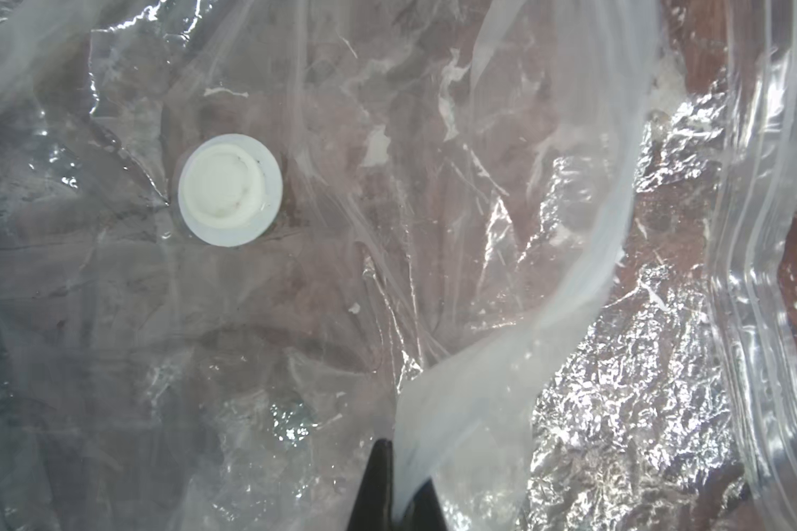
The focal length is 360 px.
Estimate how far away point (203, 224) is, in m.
0.188
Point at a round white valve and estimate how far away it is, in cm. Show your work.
Location: (230, 180)
Endpoints: (230, 134), (230, 246)
Span in pixels = 246 − 134 = 112 px
True span ≈ 5.6 cm
Depth = focal length × true span / span in pixels = 360 × 5.6 / 112 = 18.0 cm
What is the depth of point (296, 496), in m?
0.184
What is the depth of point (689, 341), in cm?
15.9
